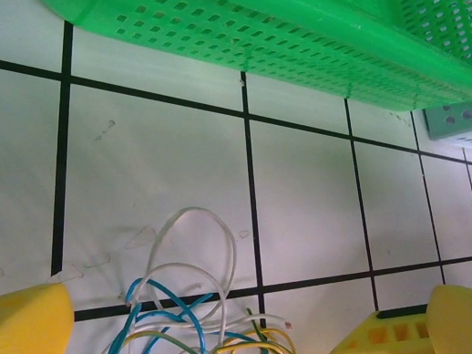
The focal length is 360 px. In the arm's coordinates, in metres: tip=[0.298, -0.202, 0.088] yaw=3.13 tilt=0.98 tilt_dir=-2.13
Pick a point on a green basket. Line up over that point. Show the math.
Green basket: pixel (436, 36)
Spot straight below the gripper: (134, 297)
Gap right in the image ≈ 0.236 m
Gap up in the image ≈ 0.219 m
Image right, in the arm's axes = (cos(yaw), sin(yaw)) = (cos(3.13), sin(3.13)) = (-1.000, 0.012)
Image up, in the arm's axes = (-sin(yaw), cos(yaw)) = (-0.012, -1.000)
Move = gap right · image right + gap up · image up = 0.236 · (-1.000, 0.012) + 0.219 · (-0.012, -1.000) = (-0.239, -0.216) m
New position = tip + move = (0.298, -0.202) + (-0.239, -0.216) = (0.059, -0.418) m
Distance to move = √((-0.239)² + (-0.216)²) = 0.322 m
Lined up already (within 0.02 m)? 0.322 ≥ 0.02, so no
